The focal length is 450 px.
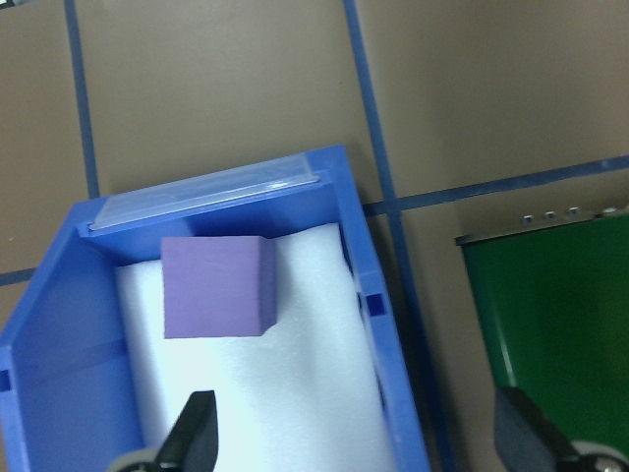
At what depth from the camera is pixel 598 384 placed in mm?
259

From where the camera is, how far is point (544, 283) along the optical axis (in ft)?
0.881

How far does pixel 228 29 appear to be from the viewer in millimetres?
375

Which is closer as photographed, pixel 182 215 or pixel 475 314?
pixel 182 215

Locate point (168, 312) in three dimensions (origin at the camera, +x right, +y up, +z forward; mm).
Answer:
(-90, -45, 272)

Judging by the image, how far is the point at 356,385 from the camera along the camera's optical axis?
0.989 feet

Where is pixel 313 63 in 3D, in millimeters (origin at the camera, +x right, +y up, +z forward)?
(-4, 139, 365)

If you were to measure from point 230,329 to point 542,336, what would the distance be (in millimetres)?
183

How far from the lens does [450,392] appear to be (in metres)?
0.331

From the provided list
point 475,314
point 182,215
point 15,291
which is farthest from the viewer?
point 15,291

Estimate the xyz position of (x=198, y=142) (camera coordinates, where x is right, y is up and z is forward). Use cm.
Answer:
(-9.8, 7.7, 36.9)

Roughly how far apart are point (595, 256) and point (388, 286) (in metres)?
0.136

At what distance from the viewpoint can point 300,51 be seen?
367mm

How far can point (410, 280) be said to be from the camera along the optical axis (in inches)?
13.44

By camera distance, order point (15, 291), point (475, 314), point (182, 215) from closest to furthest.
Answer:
point (182, 215) → point (475, 314) → point (15, 291)

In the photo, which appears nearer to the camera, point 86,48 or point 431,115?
point 431,115

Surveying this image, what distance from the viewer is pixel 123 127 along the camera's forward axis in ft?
1.236

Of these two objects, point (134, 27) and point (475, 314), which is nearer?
point (475, 314)

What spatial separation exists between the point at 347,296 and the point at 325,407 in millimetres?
75

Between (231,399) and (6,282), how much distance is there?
0.221 m

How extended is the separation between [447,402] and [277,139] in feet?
0.778

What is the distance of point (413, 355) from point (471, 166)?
14.8cm

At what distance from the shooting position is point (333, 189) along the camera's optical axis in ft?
0.939
